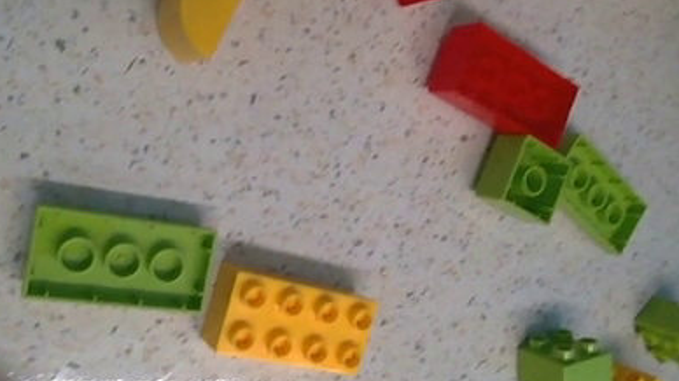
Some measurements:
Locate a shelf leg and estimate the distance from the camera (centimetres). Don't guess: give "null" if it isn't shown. null
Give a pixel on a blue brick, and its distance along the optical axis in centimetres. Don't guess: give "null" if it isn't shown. null
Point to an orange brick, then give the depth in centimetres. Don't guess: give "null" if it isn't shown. (x=289, y=320), 26.0cm
